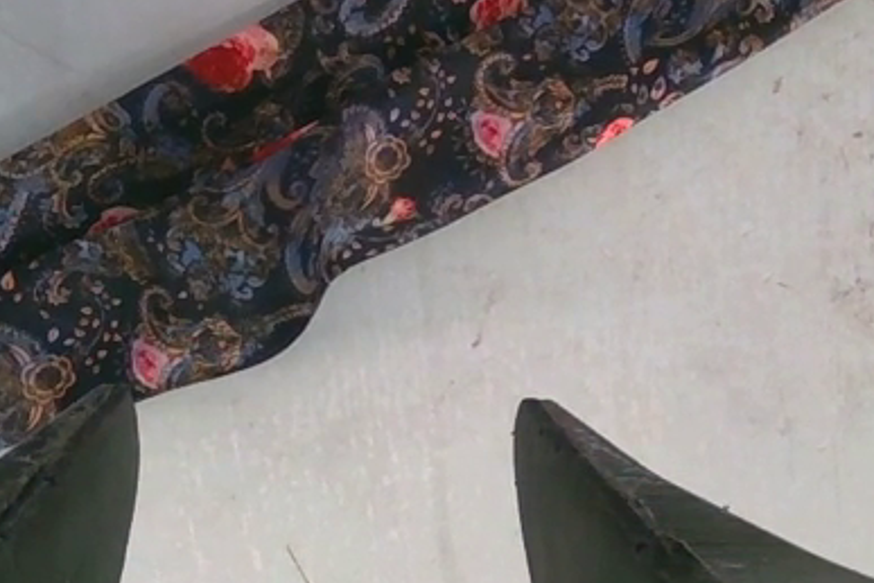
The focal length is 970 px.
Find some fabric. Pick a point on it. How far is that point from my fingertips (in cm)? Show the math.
Where the fingertips would meet: pixel (316, 418), depth ≈ 14.9 cm
Fabric: pixel (129, 260), depth ≈ 18.5 cm
Ahead = object depth − fingertip depth = 18.5 − 14.9 = 3.6 cm
Right of the fingertips ≈ -3.6 cm
Down from the fingertips ≈ -2.6 cm
Straight-line distance = √(ahead² + right² + down²) = √(3.6² + (-3.6)² + (-2.6)²) = 5.7 cm
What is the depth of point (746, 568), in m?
0.082
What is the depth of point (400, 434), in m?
0.212
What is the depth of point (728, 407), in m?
0.232
